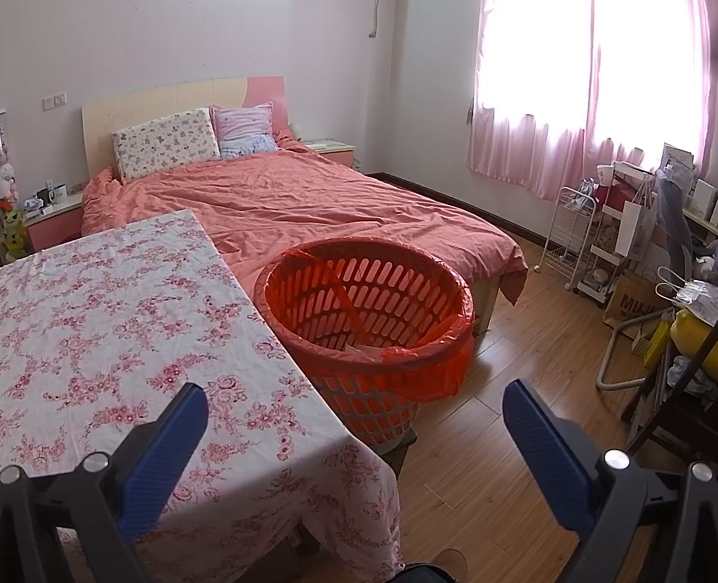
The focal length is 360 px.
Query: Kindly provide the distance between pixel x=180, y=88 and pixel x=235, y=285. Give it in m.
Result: 2.250
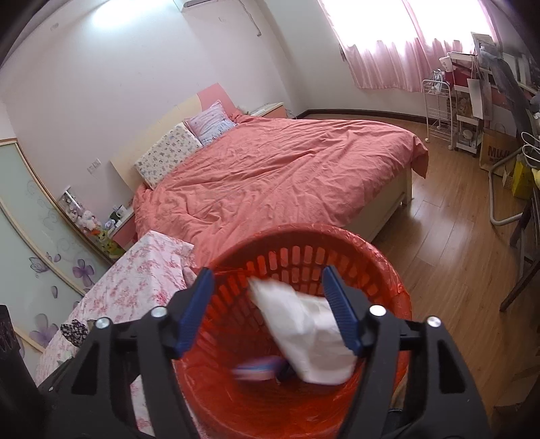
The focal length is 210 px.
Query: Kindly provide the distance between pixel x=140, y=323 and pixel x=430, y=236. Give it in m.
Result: 1.202
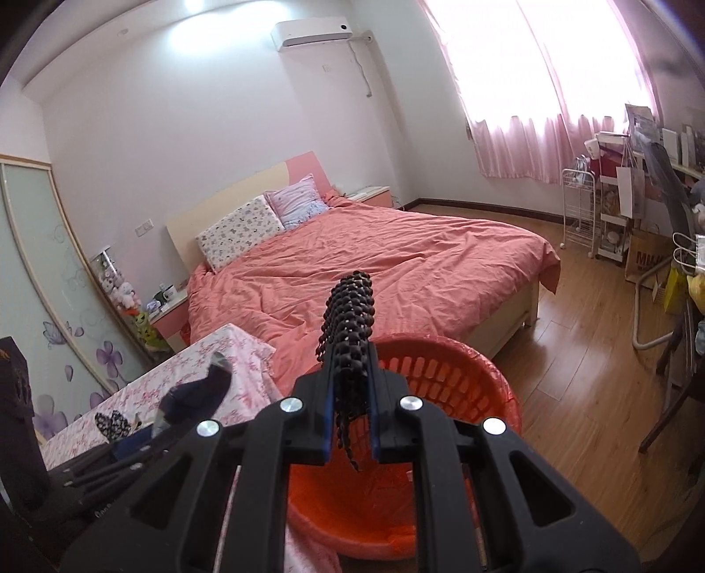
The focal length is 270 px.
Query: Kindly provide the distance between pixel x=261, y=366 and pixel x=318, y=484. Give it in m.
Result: 0.329
